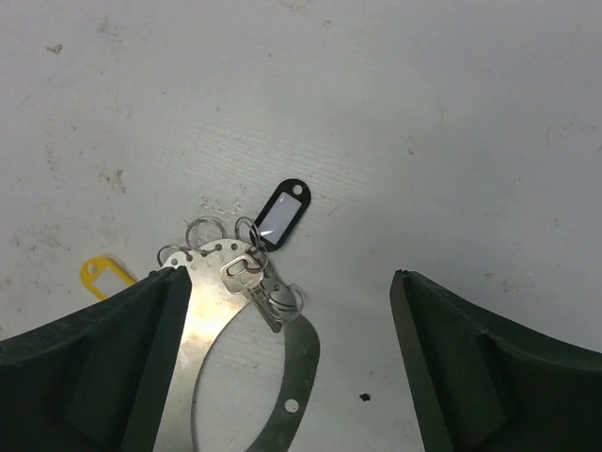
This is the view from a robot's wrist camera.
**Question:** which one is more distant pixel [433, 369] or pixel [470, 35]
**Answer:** pixel [470, 35]

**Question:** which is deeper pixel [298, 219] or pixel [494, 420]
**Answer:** pixel [298, 219]

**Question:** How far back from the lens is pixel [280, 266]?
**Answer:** 253mm

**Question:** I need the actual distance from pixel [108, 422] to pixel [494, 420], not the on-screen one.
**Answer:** 78mm

